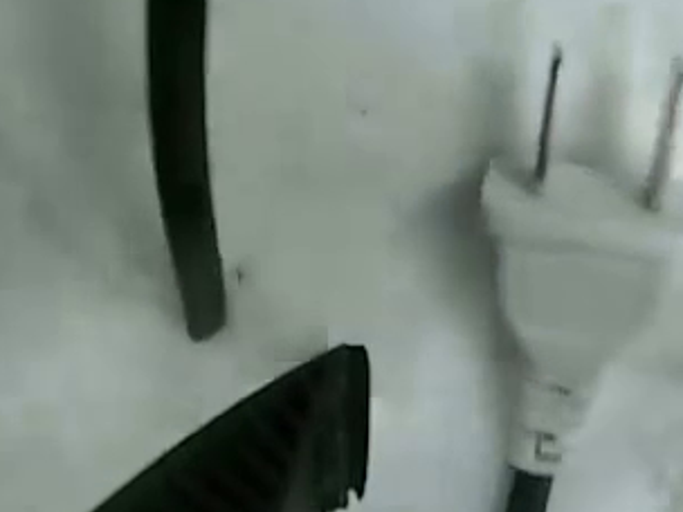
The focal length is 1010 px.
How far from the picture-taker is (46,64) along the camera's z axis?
0.394ft

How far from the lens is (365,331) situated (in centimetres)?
12.7

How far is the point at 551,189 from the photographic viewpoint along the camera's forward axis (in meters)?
0.11

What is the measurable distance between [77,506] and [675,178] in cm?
9.0

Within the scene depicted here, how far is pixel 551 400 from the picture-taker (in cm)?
12.4

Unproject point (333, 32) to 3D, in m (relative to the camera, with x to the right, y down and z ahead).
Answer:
(-0.001, -0.025, 0.115)

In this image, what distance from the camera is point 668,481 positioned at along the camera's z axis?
0.13 meters

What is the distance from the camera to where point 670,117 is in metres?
0.11

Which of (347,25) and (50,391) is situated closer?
(347,25)

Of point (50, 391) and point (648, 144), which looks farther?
point (50, 391)

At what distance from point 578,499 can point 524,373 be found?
22 mm

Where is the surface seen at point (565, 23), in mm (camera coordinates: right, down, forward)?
(25, -26, 111)

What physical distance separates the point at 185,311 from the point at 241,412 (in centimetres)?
1.6

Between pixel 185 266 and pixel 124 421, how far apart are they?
26 mm

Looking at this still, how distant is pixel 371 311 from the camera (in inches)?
4.97

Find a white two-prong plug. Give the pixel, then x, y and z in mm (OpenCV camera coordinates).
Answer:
[587, 243], at (28, -1, 115)

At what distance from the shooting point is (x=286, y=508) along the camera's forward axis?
107 mm
